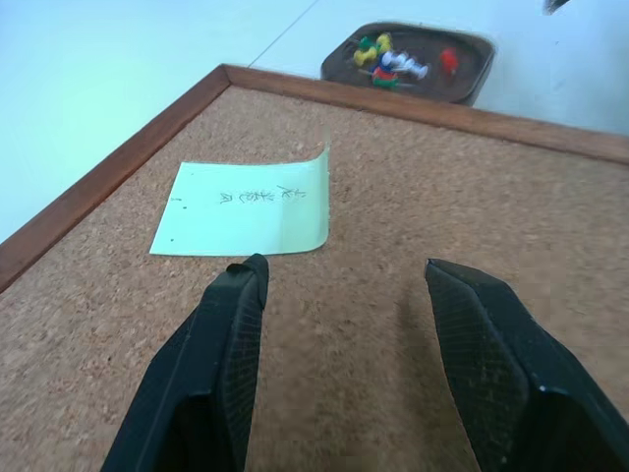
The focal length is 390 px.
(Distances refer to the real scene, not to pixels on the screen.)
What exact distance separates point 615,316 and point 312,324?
9.1 centimetres

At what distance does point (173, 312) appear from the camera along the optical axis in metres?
0.125

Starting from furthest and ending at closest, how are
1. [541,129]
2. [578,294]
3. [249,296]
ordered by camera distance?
[541,129] → [578,294] → [249,296]

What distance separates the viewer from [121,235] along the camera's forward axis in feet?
0.487

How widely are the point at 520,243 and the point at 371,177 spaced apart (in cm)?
6.1

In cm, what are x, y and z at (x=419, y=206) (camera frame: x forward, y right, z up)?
(14.8, 4.0, 1.2)

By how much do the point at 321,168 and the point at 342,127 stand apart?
0.033 m

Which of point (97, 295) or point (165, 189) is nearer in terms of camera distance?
point (97, 295)

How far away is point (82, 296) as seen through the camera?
0.131 meters

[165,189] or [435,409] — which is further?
[165,189]

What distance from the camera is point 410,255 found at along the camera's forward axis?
0.436ft

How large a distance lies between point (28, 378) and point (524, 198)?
17.8 cm

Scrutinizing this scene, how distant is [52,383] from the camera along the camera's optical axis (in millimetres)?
111

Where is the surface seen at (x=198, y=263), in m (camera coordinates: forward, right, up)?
(0.137, -0.041, -0.009)

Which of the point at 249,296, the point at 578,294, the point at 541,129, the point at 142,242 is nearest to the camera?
the point at 249,296

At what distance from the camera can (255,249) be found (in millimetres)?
139

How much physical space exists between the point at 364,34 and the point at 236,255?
18.5cm

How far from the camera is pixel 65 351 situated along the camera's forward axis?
0.118 m

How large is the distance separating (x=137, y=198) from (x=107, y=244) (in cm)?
2.6

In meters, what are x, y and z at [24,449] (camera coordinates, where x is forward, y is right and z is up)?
(0.100, -0.076, -0.056)

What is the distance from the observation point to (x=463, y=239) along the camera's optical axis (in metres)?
0.136

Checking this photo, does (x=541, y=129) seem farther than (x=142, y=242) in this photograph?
Yes

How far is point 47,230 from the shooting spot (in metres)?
0.151
